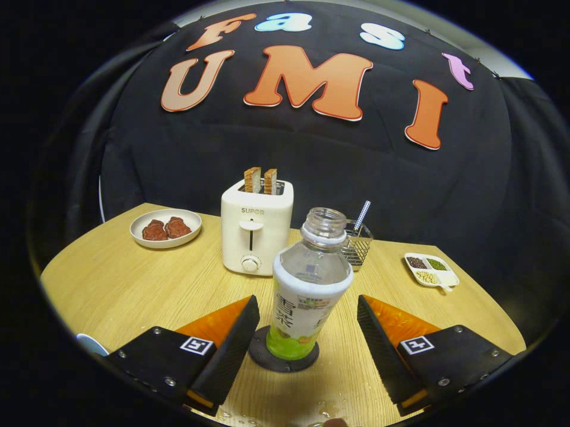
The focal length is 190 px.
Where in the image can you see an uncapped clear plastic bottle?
(307, 283)

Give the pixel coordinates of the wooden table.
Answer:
[121,284]

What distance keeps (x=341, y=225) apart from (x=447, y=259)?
590mm

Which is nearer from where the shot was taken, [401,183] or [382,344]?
[382,344]

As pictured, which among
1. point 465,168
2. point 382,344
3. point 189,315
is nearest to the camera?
point 382,344

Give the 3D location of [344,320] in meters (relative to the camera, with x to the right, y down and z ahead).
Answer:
(0.080, 0.177, 0.230)

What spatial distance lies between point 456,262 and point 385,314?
779 mm

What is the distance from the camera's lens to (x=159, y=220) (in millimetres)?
432

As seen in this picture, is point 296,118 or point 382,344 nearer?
point 382,344

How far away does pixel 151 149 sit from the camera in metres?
0.571

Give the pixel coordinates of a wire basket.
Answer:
(358,242)

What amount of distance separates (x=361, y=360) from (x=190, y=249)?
36.9 centimetres

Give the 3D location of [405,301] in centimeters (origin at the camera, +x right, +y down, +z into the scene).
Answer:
(21.7, 18.7, 27.4)

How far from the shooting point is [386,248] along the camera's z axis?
19.37 inches

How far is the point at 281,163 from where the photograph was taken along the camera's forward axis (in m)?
0.518

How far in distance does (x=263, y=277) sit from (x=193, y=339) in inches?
9.77

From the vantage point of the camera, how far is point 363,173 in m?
0.495

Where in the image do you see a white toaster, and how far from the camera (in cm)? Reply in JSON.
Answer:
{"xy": [255, 228], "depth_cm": 27.5}

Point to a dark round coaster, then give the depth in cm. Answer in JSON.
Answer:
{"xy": [282, 359], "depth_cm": 14.9}

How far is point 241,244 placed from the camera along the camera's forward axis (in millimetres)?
295

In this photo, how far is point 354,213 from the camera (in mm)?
538

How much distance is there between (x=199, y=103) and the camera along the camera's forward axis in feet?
1.599
